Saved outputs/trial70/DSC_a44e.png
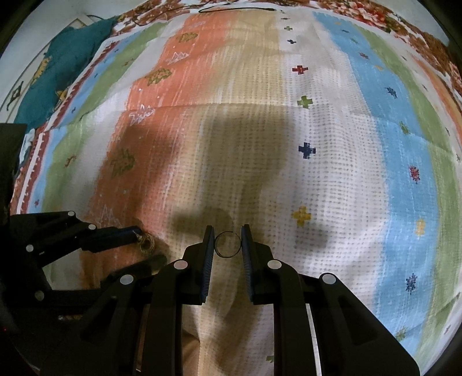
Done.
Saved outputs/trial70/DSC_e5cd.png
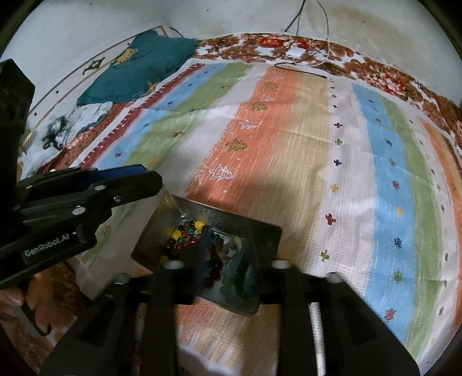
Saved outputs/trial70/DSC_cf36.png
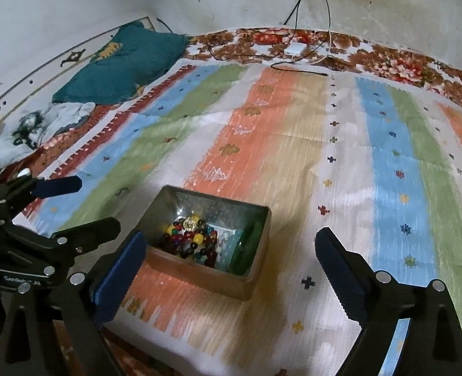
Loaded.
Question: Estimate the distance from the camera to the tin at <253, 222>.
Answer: 268mm

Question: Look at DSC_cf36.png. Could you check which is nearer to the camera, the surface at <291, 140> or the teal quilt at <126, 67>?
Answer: the surface at <291, 140>

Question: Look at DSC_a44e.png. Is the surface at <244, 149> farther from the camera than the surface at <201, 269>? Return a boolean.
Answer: true

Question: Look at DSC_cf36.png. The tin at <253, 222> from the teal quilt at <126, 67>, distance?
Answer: 759mm

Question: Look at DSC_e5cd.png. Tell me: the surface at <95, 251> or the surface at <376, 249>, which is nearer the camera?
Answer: the surface at <376, 249>

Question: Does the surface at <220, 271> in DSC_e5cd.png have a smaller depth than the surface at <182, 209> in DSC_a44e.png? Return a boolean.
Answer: false

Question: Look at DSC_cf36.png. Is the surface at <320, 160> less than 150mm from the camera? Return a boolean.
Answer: false

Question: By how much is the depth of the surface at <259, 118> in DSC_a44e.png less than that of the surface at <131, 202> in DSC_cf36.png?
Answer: 188mm

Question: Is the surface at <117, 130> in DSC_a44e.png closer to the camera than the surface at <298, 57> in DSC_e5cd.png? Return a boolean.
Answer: true

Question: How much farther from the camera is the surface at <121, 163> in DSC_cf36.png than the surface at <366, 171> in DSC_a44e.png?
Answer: 304mm

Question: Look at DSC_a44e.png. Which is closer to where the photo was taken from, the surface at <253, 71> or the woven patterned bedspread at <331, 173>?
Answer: the woven patterned bedspread at <331, 173>

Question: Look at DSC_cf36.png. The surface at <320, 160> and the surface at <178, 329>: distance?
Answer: 341mm

